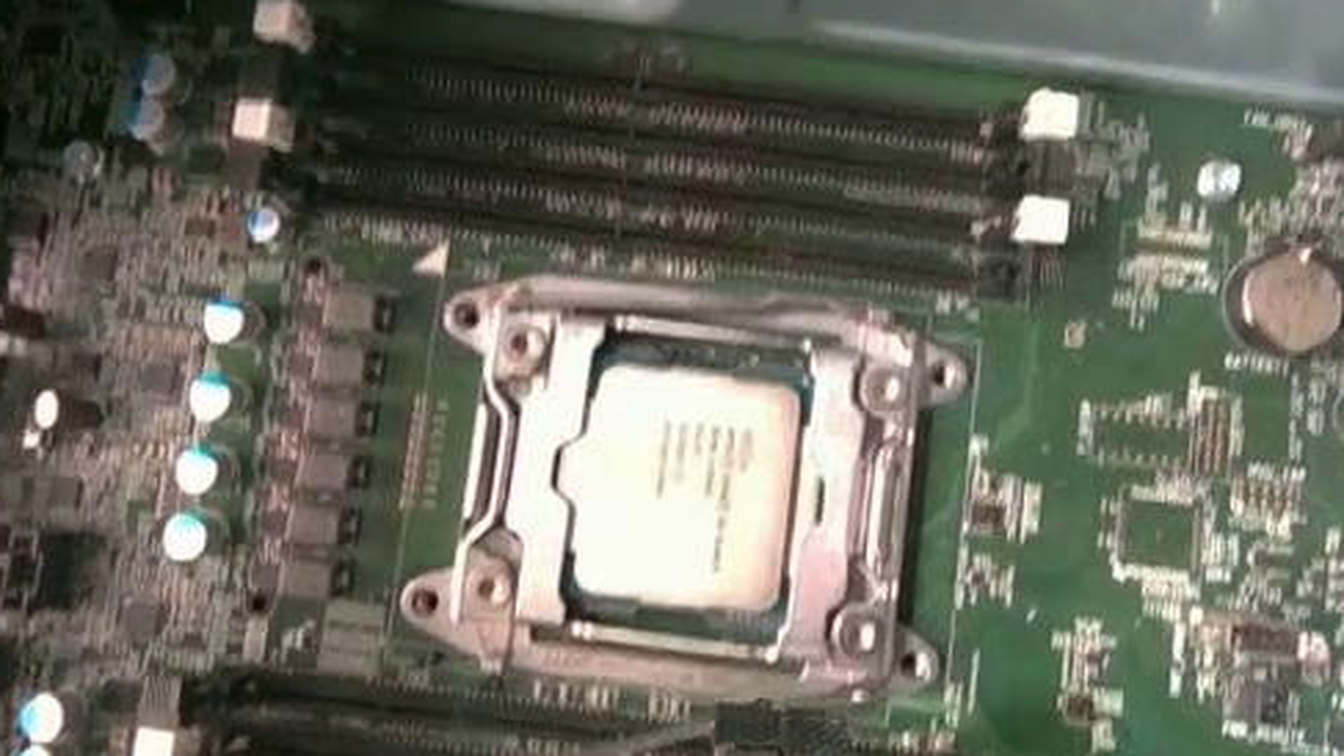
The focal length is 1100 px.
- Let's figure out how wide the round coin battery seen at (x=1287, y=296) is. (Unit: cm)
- about 2.3 cm
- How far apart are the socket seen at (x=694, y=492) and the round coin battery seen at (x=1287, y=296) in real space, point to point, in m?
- about 0.124 m
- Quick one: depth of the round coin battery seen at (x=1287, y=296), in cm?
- about 21.5 cm
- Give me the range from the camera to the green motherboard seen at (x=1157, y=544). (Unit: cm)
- about 21.5 cm
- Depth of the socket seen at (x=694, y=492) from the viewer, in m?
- about 0.207 m
